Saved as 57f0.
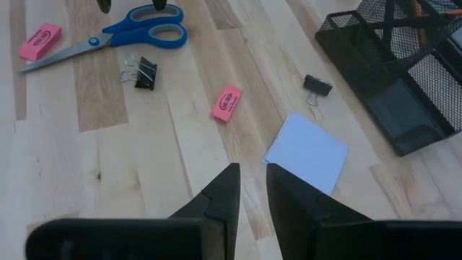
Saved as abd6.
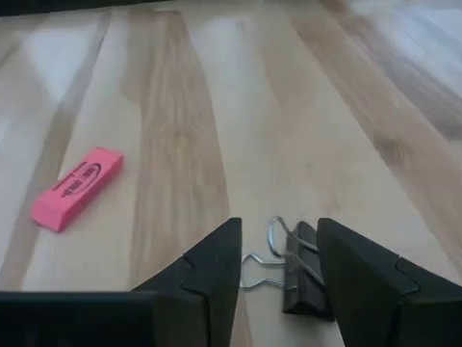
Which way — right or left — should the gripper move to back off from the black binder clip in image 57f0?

right

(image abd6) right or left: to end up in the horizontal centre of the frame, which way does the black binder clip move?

left

